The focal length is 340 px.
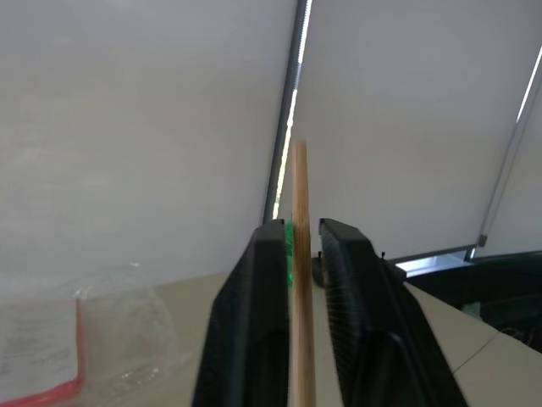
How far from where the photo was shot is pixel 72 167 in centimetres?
54.2

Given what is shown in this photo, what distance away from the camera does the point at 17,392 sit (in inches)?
13.00

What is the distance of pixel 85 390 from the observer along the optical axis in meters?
0.356

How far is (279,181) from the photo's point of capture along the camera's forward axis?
0.759m

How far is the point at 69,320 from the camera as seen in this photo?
0.438 meters

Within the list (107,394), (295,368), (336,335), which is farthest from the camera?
(107,394)

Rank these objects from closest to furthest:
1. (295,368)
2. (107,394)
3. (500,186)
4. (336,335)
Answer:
(336,335) → (295,368) → (107,394) → (500,186)

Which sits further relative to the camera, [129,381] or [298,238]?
[129,381]

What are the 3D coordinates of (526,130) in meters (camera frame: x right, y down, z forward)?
(0.890, -0.262, 1.163)

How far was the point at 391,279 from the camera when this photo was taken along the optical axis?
68mm

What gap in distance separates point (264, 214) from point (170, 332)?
379 mm

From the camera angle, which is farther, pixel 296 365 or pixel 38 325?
pixel 38 325

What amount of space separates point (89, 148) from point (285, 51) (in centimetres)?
42.6

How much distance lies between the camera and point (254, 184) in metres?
0.748

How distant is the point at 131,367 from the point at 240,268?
15.86 inches

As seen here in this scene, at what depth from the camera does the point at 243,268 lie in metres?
0.070

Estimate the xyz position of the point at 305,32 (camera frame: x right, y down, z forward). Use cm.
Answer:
(7.0, -36.1, 70.0)

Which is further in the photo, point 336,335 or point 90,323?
point 90,323

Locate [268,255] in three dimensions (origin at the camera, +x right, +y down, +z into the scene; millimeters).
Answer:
(-1, 11, 71)

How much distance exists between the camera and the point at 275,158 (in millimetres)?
751

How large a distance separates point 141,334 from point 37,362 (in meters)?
0.116

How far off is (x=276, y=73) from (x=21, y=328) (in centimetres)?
60.7

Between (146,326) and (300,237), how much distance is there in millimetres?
426
